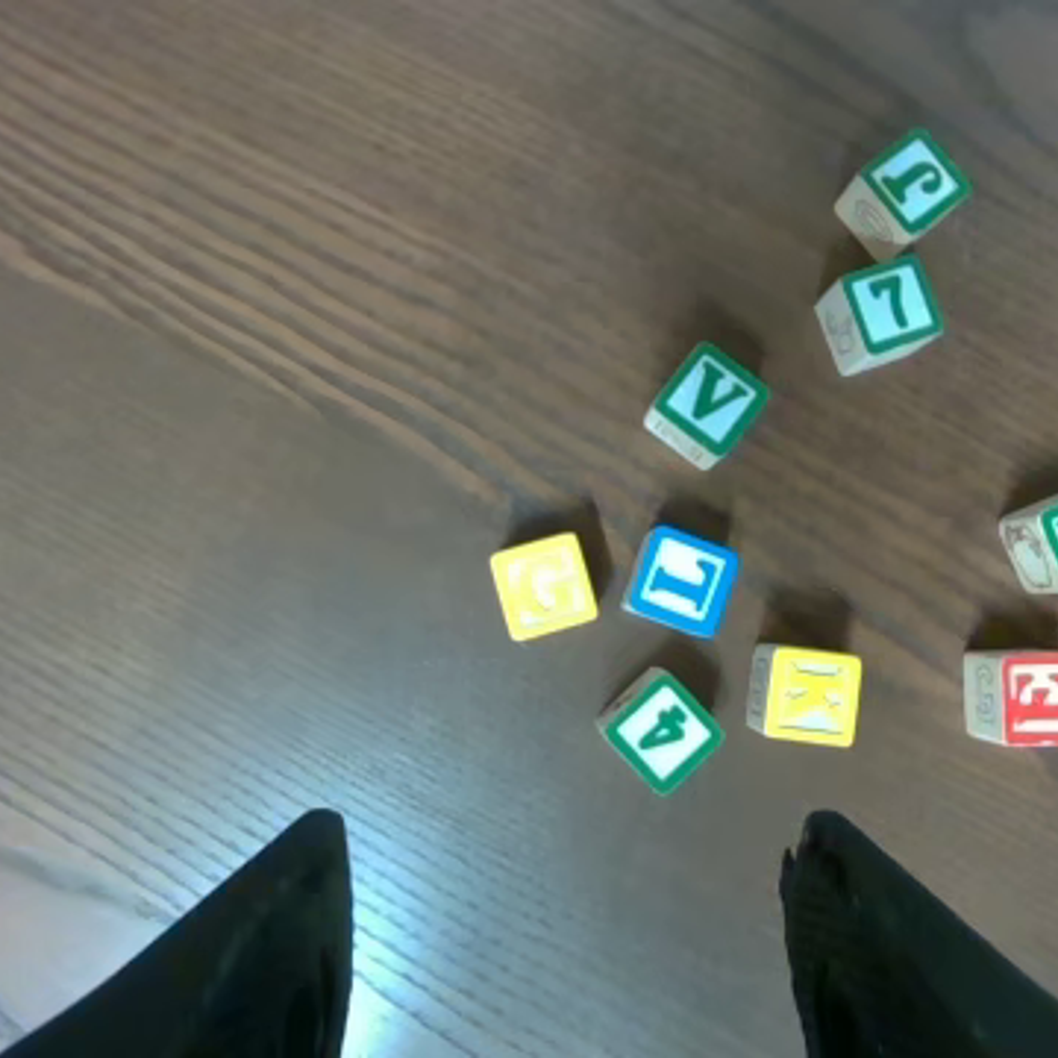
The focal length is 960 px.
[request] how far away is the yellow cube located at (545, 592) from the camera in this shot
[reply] Roughly 31.9 cm from the viewpoint.
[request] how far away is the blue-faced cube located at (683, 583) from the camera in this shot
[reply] Roughly 31.9 cm from the viewpoint.
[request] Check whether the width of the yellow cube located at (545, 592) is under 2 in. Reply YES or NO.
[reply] YES.
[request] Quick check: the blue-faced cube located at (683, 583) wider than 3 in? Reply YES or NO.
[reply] NO.
